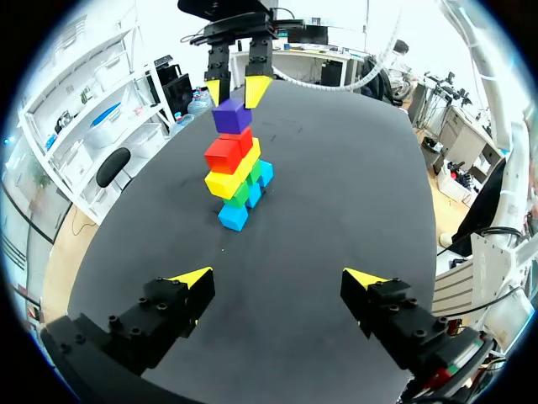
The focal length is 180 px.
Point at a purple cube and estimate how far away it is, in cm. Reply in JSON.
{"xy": [232, 117], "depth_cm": 16.0}
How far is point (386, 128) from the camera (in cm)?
42.1
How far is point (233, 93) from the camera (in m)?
0.578
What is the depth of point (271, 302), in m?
0.199
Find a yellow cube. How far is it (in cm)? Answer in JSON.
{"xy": [223, 185], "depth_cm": 19.6}
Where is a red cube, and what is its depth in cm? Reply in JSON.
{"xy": [223, 155], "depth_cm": 18.0}
